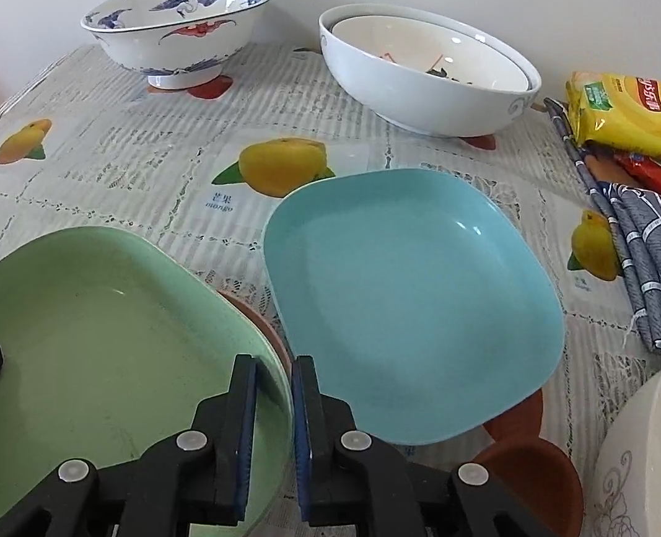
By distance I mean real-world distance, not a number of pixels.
What is the direct line distance between the point at [286, 119] and the point at [42, 311]? Tell me briefly. ~22.6 cm
Relative to the camera, is the point at [361, 212] farther off than the point at [42, 311]? True or false? true
In terms of distance from the camera, by what margin does the point at [430, 261] exceed the point at [301, 374]? Tell me briefly. It's 10.6 cm farther away.
Quick check: how far is the point at [361, 212] from the point at [141, 44]? Tell me briefly. Roughly 21.4 cm in a straight line.
